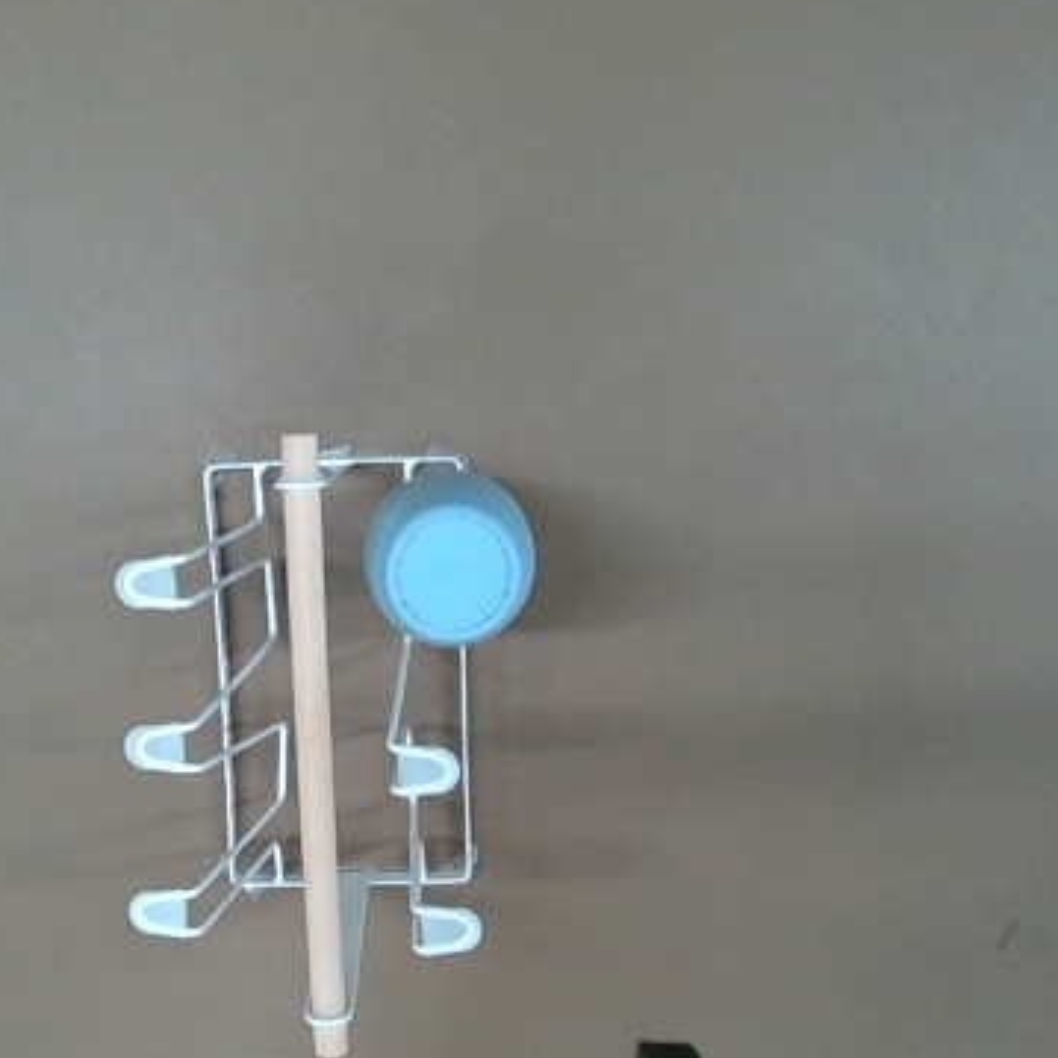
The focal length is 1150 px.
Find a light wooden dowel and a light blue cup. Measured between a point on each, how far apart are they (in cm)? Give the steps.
Light wooden dowel: pixel (296, 446), depth: about 41.7 cm
Light blue cup: pixel (449, 540), depth: about 43.7 cm
Difference across the image: about 6.6 cm
Depth difference = 43.7 - 41.7 = 2.0 cm
Total distance = sqrt(difference across the image^2 + depth difference^2) = sqrt(6.6^2 + 2.0^2) = 6.9 cm
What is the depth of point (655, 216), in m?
0.557
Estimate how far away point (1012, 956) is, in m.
0.627
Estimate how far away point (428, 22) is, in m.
0.544
